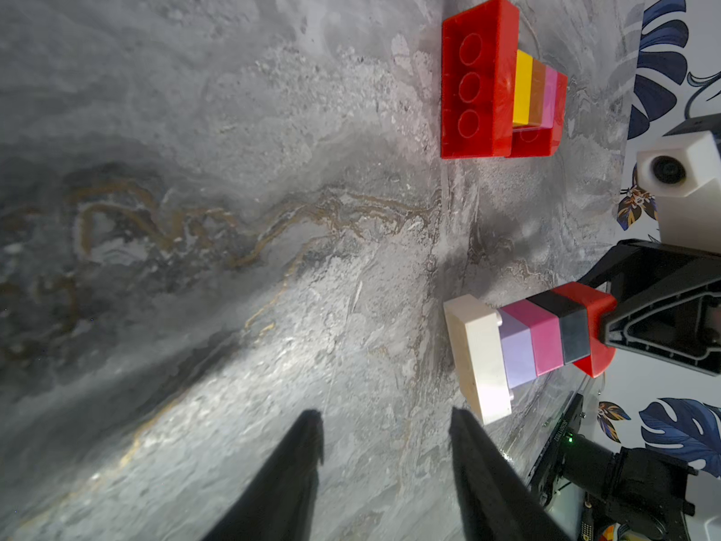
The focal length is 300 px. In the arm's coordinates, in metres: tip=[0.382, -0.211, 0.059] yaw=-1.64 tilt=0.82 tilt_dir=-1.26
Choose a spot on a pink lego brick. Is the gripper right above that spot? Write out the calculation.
Pink lego brick: at (543, 324)
Where the gripper would land: (308, 366)
Gap right in the picture: about 0.120 m
Gap up in the picture: about -0.003 m
Picture right, in the arm's axes = (cos(yaw), sin(yaw)) = (cos(-1.64), sin(-1.64)) = (-0.069, -0.998)
Picture up, in the arm's axes = (-sin(yaw), cos(yaw)) = (0.998, -0.069)
Move = gap right * picture right + gap up * picture up = 0.120 * (-0.069, -0.998) + (-0.003) * (0.998, -0.069) = (-0.011, -0.120) m
New position = tip + move = (0.382, -0.211) + (-0.011, -0.120) = (0.371, -0.331) m
Length of the move = sqrt((-0.011)^2 + (-0.120)^2) = 0.121 m
Lined up (within 0.02 m)? 0.121 >= 0.02, so no
